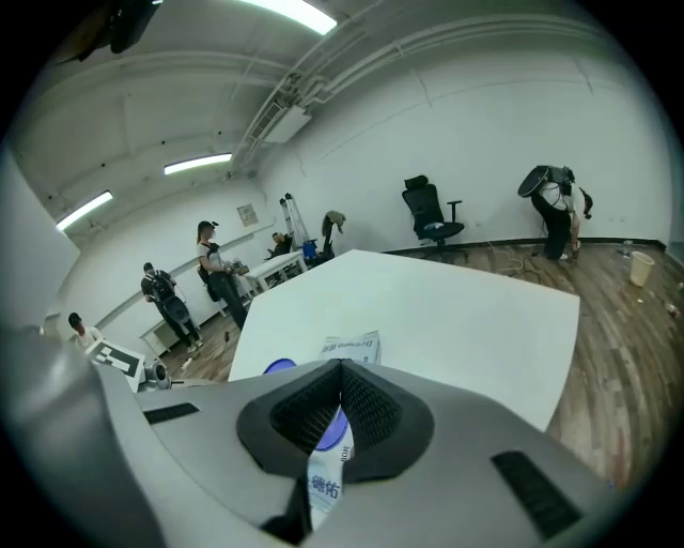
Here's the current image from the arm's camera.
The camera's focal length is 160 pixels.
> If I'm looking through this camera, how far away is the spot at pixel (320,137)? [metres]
~2.42 m
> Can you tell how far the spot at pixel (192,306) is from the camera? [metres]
~2.73 m
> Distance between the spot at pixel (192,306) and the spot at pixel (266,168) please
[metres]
~3.78 m
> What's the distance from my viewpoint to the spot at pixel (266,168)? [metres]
~3.50 m
